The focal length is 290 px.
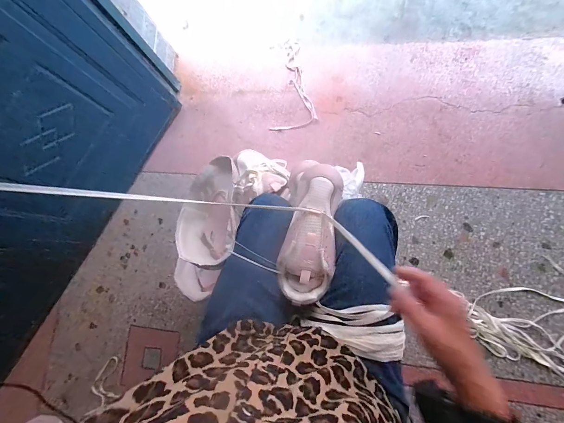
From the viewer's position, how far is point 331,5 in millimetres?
1214

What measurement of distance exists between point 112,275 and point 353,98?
43.54 inches

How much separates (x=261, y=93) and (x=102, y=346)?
1104 millimetres

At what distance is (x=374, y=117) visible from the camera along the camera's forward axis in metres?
1.012

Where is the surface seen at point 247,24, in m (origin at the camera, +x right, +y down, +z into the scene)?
(-0.151, -0.816, 1.251)

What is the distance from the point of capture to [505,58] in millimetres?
1045

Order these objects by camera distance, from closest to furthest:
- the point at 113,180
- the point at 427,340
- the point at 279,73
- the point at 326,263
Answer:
the point at 427,340 → the point at 326,263 → the point at 113,180 → the point at 279,73

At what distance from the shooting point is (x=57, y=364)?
3.546ft

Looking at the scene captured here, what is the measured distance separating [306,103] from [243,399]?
38.97 inches

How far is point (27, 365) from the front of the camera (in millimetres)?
1098

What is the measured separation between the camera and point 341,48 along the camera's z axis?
1123mm

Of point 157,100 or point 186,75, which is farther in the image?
point 186,75

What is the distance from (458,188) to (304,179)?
66.9cm

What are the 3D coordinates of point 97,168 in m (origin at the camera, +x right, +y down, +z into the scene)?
(-0.604, -0.140, 0.938)

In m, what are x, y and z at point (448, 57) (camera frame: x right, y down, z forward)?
(0.623, -0.575, 1.072)

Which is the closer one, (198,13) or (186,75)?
(186,75)

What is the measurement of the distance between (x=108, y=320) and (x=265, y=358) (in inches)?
37.98

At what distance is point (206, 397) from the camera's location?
253 mm

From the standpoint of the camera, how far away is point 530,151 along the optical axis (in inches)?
38.48

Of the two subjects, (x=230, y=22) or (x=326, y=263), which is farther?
(x=230, y=22)

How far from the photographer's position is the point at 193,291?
74.4 cm

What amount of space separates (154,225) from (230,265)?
0.654 metres

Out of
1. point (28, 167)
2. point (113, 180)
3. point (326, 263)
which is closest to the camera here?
point (326, 263)
